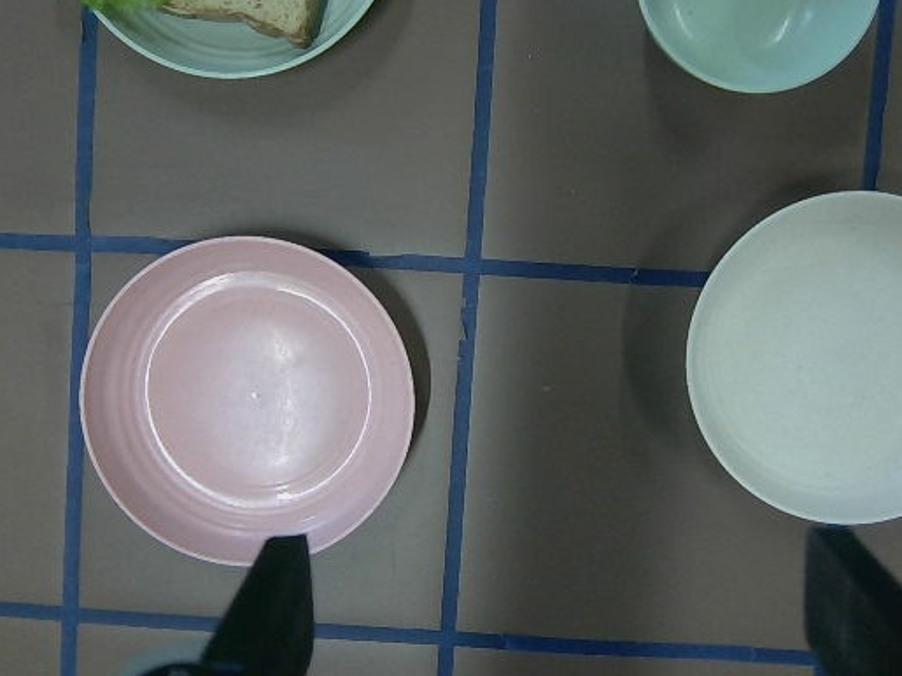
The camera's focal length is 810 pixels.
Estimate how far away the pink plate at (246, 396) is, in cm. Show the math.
Actual size: about 20.0 cm
Edges: (81, 401), (414, 401)
Size in the image = 414 - 81 = 333 px
Depth = focal length * actual size / size in the image = 810 * 20.0 / 333 = 48.6 cm
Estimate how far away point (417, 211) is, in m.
0.503
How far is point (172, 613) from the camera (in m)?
0.520
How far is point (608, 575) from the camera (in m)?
0.517
